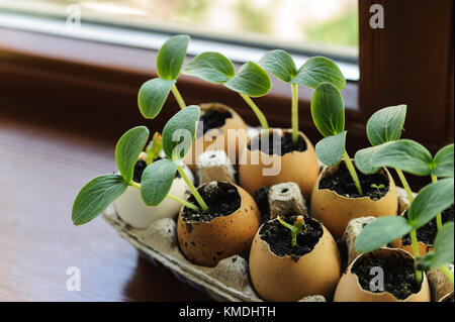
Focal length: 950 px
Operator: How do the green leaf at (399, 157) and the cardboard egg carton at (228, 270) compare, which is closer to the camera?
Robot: The green leaf.
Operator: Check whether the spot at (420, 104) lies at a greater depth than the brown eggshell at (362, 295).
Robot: Yes.
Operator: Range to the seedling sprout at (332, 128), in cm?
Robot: Approx. 46.6 cm.
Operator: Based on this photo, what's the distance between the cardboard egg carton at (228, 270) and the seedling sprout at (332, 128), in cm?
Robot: Approx. 9.4 cm.
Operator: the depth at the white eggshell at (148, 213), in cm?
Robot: Approx. 54.0 cm.
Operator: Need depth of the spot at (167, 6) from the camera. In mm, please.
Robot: Approx. 710 mm.
